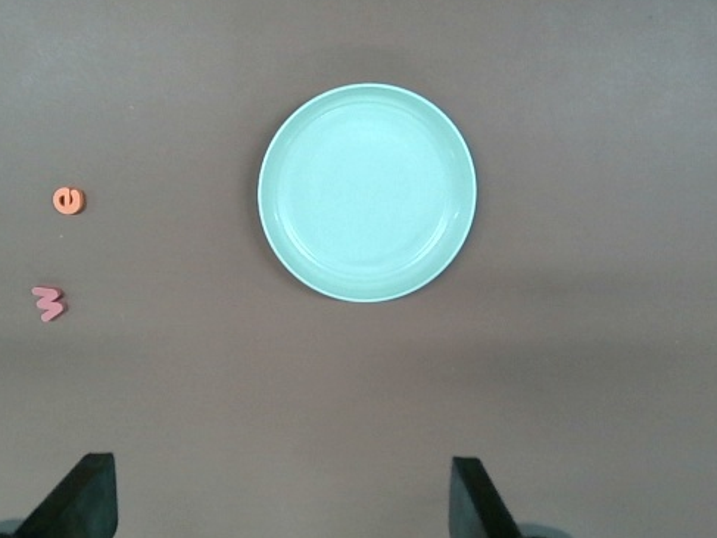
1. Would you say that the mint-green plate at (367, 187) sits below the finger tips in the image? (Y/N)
N.
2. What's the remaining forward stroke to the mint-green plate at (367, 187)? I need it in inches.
15.1 inches.
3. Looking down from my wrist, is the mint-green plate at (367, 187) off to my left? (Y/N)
N.
